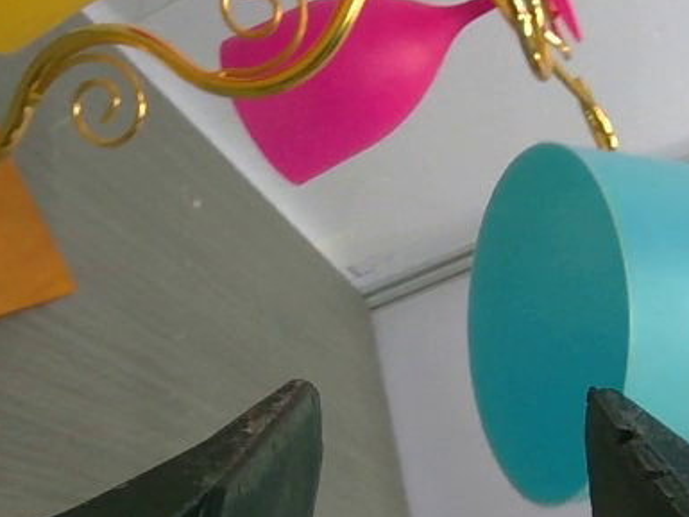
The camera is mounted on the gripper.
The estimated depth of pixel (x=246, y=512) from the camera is 4 in.
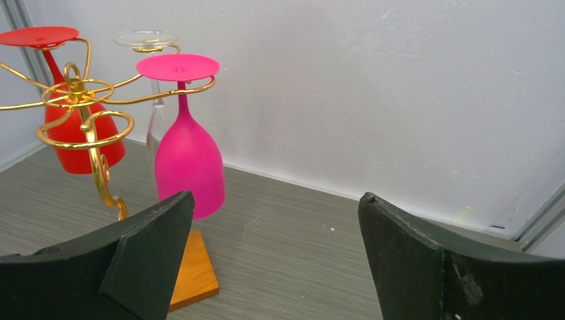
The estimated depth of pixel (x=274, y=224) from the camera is 23 in.
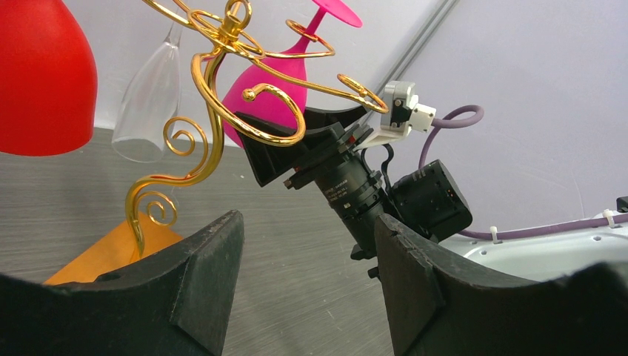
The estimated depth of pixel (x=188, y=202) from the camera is 21 in.
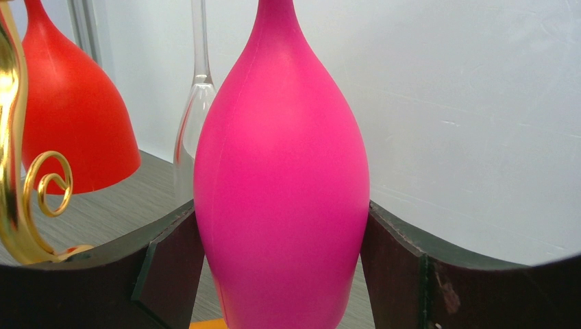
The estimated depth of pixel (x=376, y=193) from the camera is 18 in.
